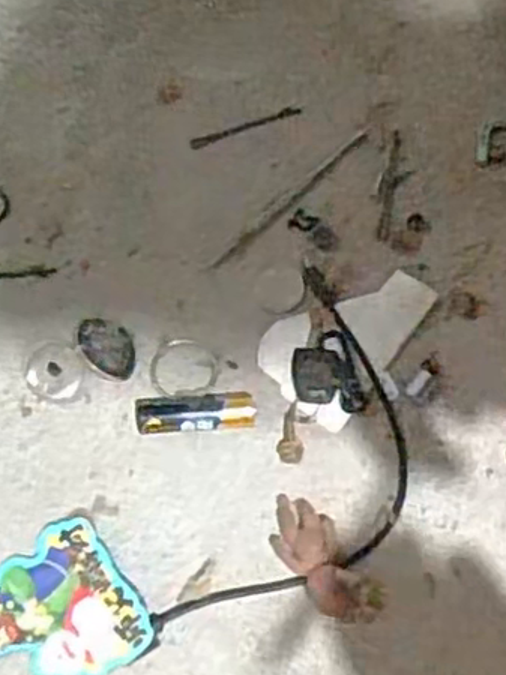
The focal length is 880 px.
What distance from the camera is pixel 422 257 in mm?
406

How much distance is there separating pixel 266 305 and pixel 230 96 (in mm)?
110

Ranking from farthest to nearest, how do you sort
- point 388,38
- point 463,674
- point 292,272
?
1. point 388,38
2. point 292,272
3. point 463,674

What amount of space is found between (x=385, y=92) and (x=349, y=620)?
0.245 m

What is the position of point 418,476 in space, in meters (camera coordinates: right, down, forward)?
(0.069, 0.058, 0.378)

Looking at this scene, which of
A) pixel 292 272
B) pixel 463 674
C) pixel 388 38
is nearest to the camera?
pixel 463 674

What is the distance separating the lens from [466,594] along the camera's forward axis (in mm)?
364

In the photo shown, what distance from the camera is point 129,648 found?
340mm

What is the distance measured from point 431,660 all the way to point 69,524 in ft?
0.498

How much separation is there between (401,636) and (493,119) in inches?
9.48

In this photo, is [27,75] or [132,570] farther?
[27,75]

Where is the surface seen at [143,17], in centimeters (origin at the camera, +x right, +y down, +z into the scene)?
(-5.6, -16.5, 44.0)

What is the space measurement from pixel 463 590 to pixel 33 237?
0.240 meters

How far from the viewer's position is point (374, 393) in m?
0.384

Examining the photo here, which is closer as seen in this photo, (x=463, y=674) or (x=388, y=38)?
(x=463, y=674)

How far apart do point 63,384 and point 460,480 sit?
17.3 cm

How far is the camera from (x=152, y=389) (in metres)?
0.384

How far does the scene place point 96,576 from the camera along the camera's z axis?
13.81 inches

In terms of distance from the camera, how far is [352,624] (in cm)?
35.7

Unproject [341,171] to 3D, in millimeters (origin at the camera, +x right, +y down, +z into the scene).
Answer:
(42, -79, 415)

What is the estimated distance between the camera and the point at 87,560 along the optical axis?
35.3 cm

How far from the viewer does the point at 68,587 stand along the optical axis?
35.0 cm

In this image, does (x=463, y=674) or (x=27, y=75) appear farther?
(x=27, y=75)
